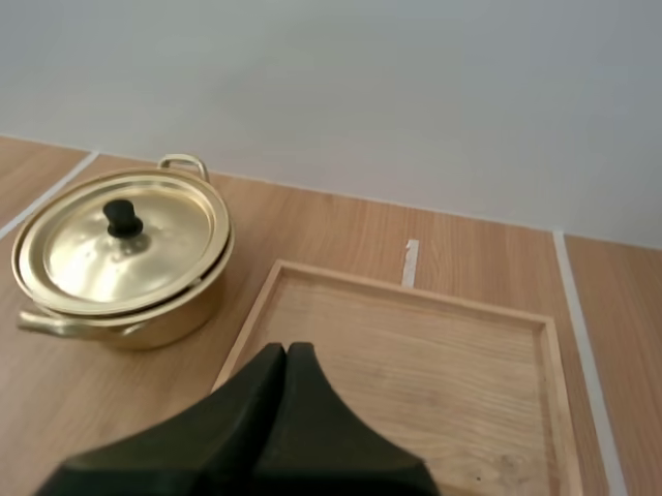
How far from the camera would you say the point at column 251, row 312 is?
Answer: 349 mm
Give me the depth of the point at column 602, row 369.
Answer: 343 mm
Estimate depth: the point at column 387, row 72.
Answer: 390 mm
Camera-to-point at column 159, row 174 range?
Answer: 394 mm
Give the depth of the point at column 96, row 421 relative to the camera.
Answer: 303 mm
